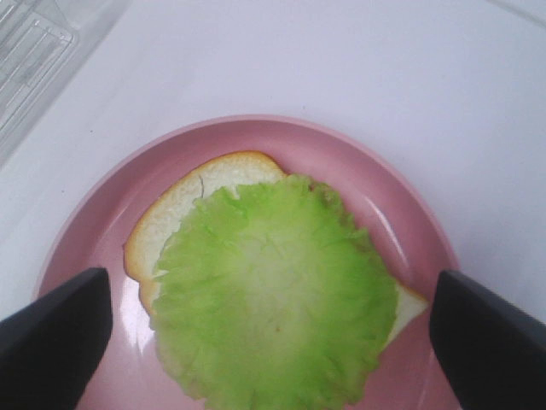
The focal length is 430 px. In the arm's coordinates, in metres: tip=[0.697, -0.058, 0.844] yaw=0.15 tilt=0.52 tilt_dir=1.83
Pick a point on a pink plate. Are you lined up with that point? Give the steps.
Pink plate: pixel (130, 379)
Spot straight below the gripper: (279, 281)
Gap right in the image ≈ -0.076 m
Gap up in the image ≈ -0.050 m
Image right, in the arm's axes = (cos(yaw), sin(yaw)) = (cos(0.15), sin(0.15)) = (0.989, 0.149)
Image up, in the arm's axes = (-sin(yaw), cos(yaw)) = (-0.149, 0.989)
Move = gap right · image right + gap up · image up = -0.076 · (0.989, 0.149) + (-0.050) · (-0.149, 0.989) = (-0.068, -0.061) m
Goal = tip + move = (0.697, -0.058) + (-0.068, -0.061) = (0.629, -0.119) m
Length of the move = √((-0.068)² + (-0.061)²) = 0.091 m
Lined up (within 0.02 m)? 0.091 ≥ 0.02, so no
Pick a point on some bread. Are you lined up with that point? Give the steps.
Bread: pixel (243, 166)
Spot straight below the gripper: (279, 281)
Gap right in the image ≈ -0.020 m
Gap up in the image ≈ 0.059 m
Image right, in the arm's axes = (cos(yaw), sin(yaw)) = (cos(0.15), sin(0.15)) = (0.989, 0.149)
Image up, in the arm's axes = (-sin(yaw), cos(yaw)) = (-0.149, 0.989)
Move = gap right · image right + gap up · image up = -0.020 · (0.989, 0.149) + 0.059 · (-0.149, 0.989) = (-0.029, 0.055) m
Goal = tip + move = (0.697, -0.058) + (-0.029, 0.055) = (0.668, -0.003) m
Length of the move = √((-0.029)² + 0.055²) = 0.062 m
Lined up (within 0.02 m)? 0.062 ≥ 0.02, so no
